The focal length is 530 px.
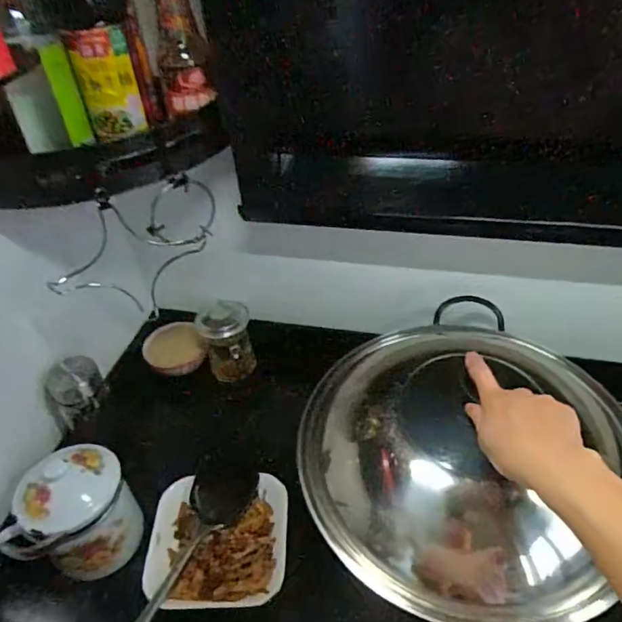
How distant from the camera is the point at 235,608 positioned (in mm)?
631

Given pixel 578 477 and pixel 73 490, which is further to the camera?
pixel 73 490

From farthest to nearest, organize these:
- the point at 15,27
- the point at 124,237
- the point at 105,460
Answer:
the point at 124,237, the point at 105,460, the point at 15,27

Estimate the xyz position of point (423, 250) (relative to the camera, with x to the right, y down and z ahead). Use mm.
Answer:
(215, -115, 1012)

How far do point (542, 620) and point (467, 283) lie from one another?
0.65m

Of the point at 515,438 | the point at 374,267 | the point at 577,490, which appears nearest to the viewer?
the point at 577,490

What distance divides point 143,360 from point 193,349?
0.09m

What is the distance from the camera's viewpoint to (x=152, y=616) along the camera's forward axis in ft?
2.03

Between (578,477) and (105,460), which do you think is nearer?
(578,477)

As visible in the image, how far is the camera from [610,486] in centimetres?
36.8

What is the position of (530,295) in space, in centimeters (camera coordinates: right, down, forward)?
(42.7, -3.1, 103.6)

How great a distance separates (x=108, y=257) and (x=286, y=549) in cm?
53.2

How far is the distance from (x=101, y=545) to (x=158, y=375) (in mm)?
321

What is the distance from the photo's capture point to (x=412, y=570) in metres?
0.56

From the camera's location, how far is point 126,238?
2.920 ft

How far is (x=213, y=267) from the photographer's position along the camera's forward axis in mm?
869

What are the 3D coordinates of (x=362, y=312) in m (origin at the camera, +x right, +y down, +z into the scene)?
(0.101, 0.002, 1.035)

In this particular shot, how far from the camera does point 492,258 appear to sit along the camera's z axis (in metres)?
1.03

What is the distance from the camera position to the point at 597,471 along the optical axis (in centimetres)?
38.2

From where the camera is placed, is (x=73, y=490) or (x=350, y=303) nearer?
(x=73, y=490)

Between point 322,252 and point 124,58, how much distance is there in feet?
1.60

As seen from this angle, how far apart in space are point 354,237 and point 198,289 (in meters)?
0.30

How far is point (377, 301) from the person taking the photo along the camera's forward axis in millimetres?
1037
